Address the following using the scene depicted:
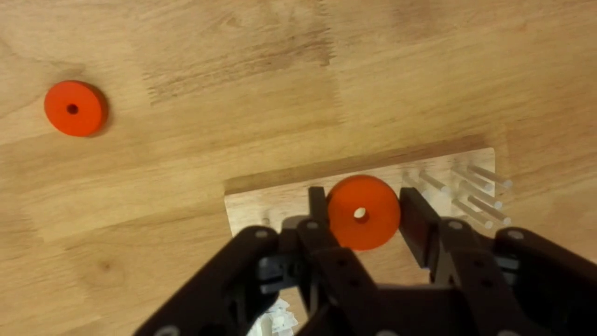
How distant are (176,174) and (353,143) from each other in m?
0.14

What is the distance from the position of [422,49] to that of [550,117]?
0.419 feet

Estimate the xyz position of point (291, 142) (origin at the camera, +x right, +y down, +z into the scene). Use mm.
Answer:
(-6, -21, 261)

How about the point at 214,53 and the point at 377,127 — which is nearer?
the point at 214,53

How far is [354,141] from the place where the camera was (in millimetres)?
267

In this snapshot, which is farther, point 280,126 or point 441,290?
point 280,126

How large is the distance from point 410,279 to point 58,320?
11.69 inches

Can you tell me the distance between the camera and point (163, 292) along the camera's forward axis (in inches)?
11.08

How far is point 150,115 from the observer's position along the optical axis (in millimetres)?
244

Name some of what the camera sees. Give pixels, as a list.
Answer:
- orange ring (380, 210)

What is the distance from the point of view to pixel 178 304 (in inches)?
3.39

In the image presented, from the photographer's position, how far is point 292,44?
24.3 cm

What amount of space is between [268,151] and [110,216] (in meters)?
0.13

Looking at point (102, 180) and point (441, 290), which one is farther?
point (102, 180)

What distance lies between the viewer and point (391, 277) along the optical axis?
305 mm

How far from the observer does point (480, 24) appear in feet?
0.84

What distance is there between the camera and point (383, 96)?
0.855 feet

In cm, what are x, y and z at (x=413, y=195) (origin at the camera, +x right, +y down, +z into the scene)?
(5.1, 1.2, 15.4)
